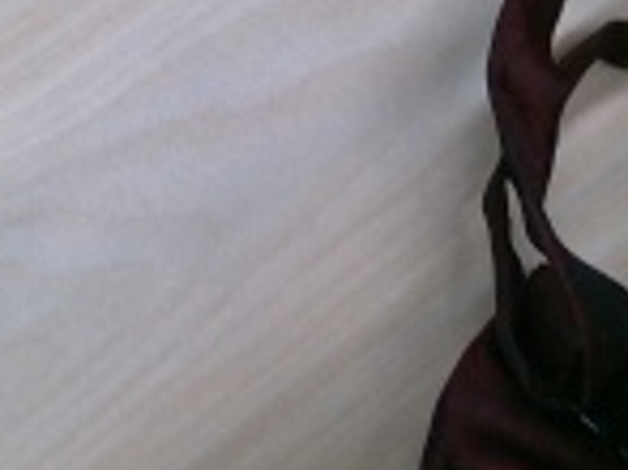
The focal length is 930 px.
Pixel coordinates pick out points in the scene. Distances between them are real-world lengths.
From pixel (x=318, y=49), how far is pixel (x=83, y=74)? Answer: Somewhere around 0.046 m.
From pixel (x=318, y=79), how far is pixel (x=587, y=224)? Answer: Somewhere around 0.058 m.
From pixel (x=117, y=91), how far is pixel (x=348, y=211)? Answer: Somewhere around 0.051 m.
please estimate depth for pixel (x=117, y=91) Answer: It's 0.181 m away.
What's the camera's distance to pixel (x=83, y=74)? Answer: Close to 0.182 m.
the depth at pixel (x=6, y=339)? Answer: Pixel (x=6, y=339) sits about 0.170 m away.
